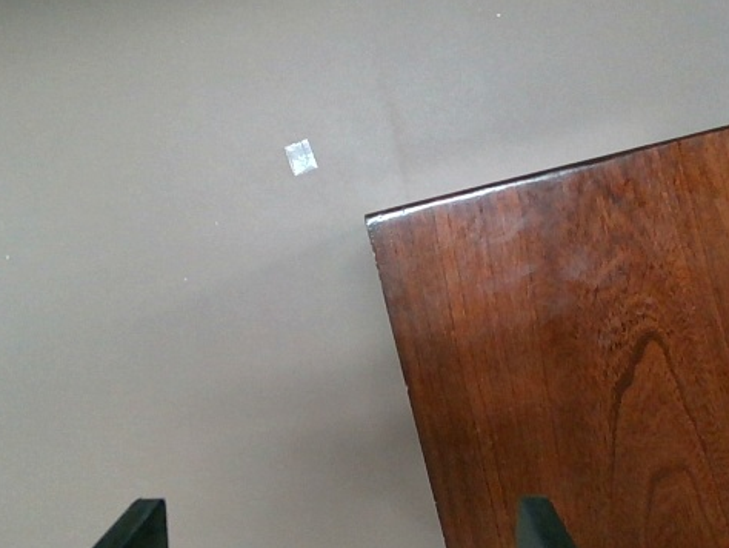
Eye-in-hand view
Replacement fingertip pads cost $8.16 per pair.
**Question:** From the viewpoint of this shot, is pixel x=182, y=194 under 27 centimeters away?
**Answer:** No.

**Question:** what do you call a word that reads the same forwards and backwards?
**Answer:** A palindrome

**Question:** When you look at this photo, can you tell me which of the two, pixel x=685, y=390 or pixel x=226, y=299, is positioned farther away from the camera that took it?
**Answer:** Seen from the camera, of pixel x=685, y=390 and pixel x=226, y=299 the further one is pixel x=226, y=299.

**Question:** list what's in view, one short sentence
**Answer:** A glossy reddish-brown wooden panel, a small whitish scrap on a grey surface, and two dark gripper tips.

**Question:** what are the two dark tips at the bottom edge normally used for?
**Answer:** Gripping objects

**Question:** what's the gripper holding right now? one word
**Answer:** Nothing

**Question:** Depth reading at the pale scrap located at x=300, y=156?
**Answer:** The pale scrap located at x=300, y=156 has a depth from the camera of 58.3 centimeters.

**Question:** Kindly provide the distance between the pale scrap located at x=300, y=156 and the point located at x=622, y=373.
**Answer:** The segment joining the pale scrap located at x=300, y=156 and the point located at x=622, y=373 has a length of 35.6 centimeters.

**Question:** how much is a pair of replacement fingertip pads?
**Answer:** $8.16 per pair

